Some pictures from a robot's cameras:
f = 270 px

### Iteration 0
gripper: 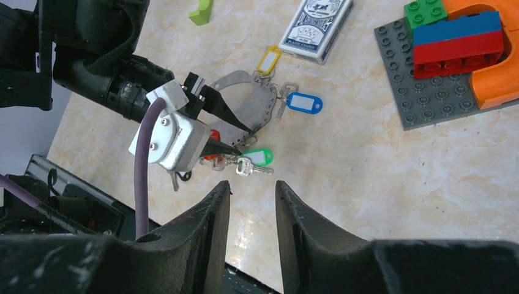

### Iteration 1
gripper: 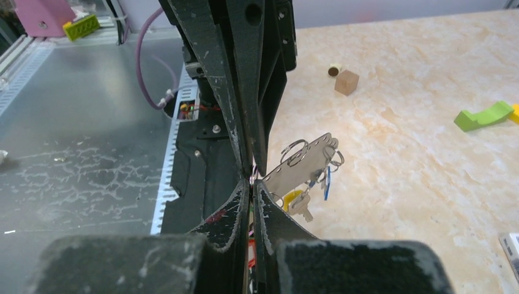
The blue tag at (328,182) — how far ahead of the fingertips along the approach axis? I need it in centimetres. About 12.2cm along the axis.
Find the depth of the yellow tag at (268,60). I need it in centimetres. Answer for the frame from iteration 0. The yellow tag at (268,60) sits about 37.8cm away.
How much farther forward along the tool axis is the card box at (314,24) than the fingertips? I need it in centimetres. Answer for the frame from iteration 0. Around 25.5cm forward.
